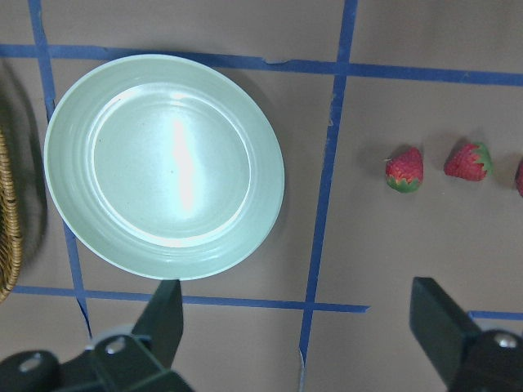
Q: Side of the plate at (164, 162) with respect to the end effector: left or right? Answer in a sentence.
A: For alignment with the plate at (164, 162), the direction of travel is left.
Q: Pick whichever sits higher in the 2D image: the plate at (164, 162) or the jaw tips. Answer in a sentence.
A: The plate at (164, 162) is higher in the 2D image.
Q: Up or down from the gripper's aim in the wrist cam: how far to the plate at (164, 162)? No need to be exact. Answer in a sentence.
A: Seen from the wrist camera, the plate at (164, 162) sits off the gripper axis vertically, at 0.03 m up.
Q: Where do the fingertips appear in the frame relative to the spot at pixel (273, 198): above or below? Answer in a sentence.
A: The fingertips appear below the spot at pixel (273, 198) in the frame.
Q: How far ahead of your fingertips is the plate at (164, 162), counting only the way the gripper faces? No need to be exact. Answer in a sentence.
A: The plate at (164, 162) lies ahead of the gripper tips, along the gripper axis, by 0.18 m.
